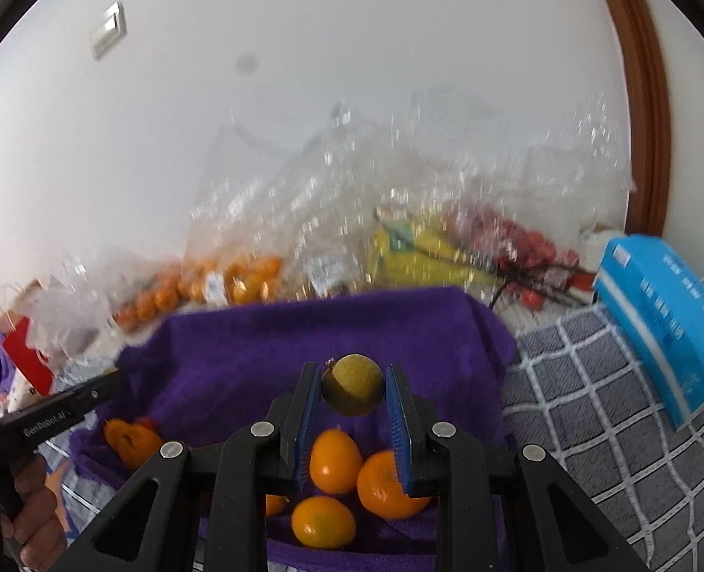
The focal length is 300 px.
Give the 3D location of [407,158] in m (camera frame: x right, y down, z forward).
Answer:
(0.047, -0.108, 0.237)

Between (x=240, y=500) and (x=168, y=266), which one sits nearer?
(x=240, y=500)

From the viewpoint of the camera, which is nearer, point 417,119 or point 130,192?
point 417,119

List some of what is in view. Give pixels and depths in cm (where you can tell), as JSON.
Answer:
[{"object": "blue box", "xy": [664, 319]}, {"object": "grey checked cloth", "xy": [591, 403], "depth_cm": 14.5}, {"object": "similar brownish-yellow fruit", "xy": [353, 384], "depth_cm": 11.5}]

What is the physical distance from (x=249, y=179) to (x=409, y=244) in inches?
8.06

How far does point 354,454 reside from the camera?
0.150 m

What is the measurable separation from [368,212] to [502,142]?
0.673ft

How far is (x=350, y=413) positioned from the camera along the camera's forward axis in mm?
118

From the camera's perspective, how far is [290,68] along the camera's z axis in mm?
298

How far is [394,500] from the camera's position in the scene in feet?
0.390

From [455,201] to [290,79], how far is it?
254mm

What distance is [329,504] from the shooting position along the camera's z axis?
125mm

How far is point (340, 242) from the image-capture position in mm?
312

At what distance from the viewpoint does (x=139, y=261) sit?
0.354 meters

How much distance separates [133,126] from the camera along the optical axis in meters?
0.335

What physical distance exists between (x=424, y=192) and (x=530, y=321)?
0.150 meters

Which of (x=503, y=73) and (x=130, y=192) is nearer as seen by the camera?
(x=503, y=73)

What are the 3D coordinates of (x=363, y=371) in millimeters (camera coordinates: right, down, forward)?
(5, 34, 118)
